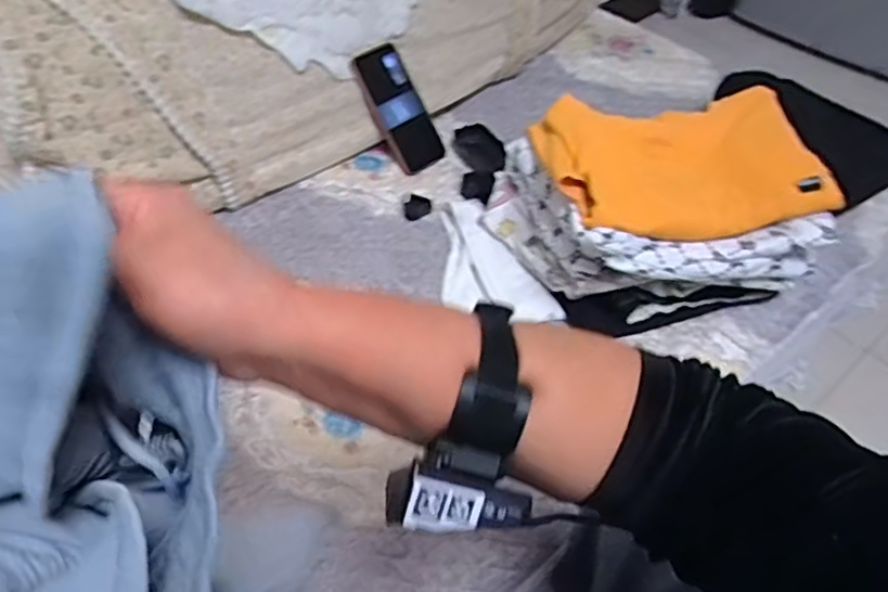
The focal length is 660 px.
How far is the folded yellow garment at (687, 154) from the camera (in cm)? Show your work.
Edge pixels: (547, 175), (820, 160)
True size across the view ≈ 28.2 cm
Size in the image = √((820 − 547)² + (175 − 160)²) = 273 px
Depth = focal length × true size ÷ size in the image = 660 × 28.2 ÷ 273 = 68.2 cm
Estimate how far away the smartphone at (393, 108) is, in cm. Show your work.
Edge pixels: (368, 51), (426, 168)
True size across the view ≈ 17.2 cm
Size in the image = √((426 − 368)² + (168 − 51)²) = 131 px
Depth = focal length × true size ÷ size in the image = 660 × 17.2 ÷ 131 = 86.7 cm
